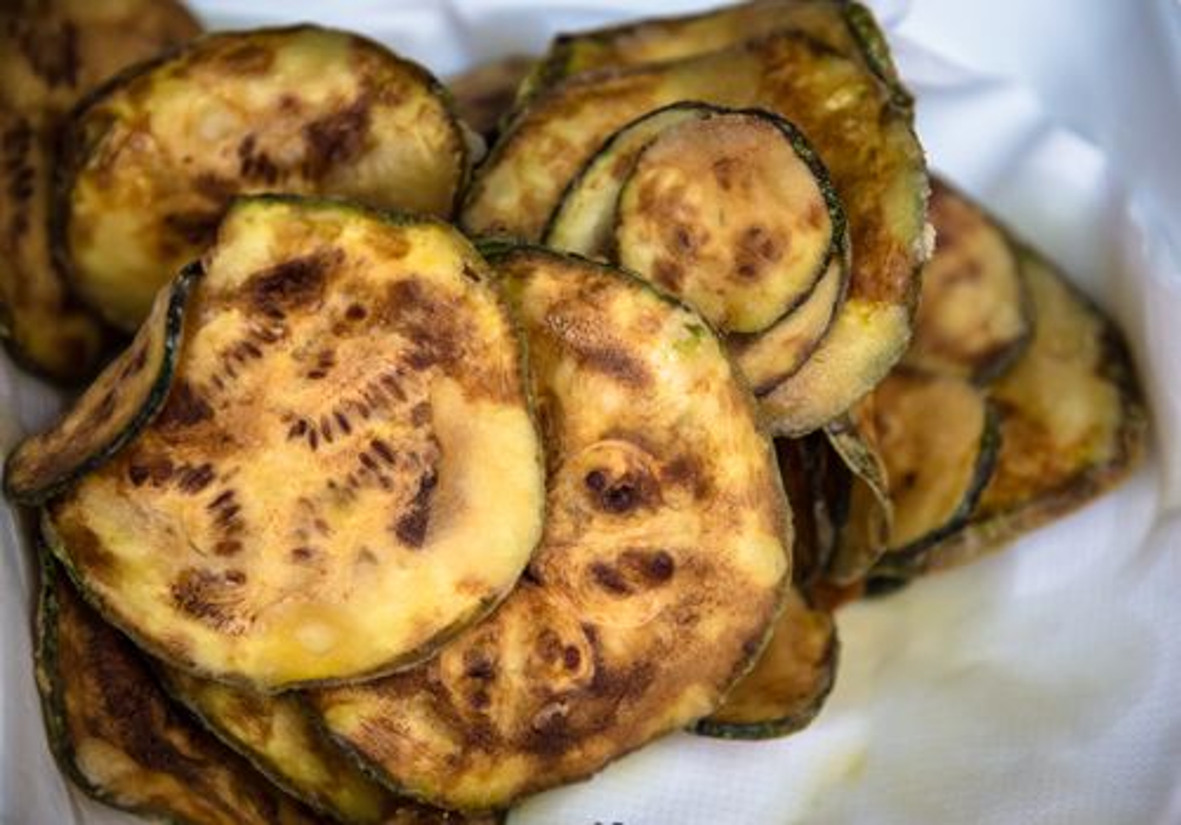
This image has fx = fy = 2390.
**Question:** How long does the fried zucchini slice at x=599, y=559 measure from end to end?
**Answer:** Around 0.068m

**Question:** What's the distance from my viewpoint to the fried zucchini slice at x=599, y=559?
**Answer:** Around 0.307m

